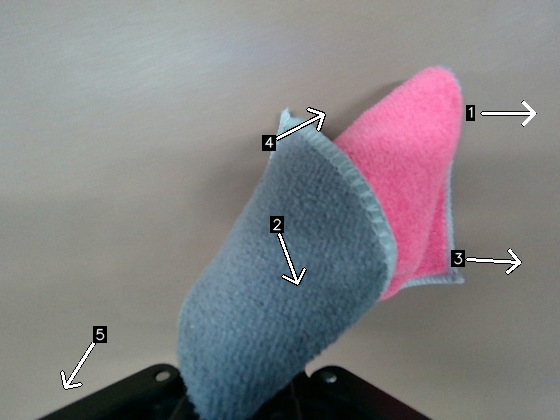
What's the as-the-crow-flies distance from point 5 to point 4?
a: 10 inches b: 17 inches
a
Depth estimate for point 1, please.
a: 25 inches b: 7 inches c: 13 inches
b
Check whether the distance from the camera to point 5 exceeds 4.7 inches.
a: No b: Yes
b
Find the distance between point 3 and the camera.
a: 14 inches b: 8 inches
b
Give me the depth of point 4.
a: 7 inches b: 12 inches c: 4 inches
a
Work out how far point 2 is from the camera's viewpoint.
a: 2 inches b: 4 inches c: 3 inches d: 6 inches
b
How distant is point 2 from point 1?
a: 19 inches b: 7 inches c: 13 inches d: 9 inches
b
